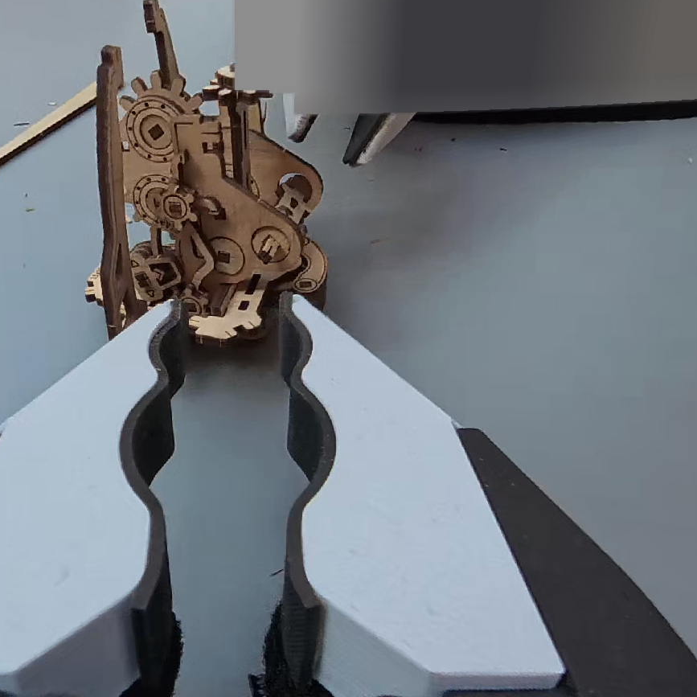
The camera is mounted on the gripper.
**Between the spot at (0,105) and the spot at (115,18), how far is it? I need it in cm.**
7.7 cm

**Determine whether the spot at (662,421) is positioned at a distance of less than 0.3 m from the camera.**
yes

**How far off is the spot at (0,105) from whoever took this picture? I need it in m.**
0.257 m

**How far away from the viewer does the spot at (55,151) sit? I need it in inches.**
9.6 in

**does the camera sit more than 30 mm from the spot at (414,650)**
yes

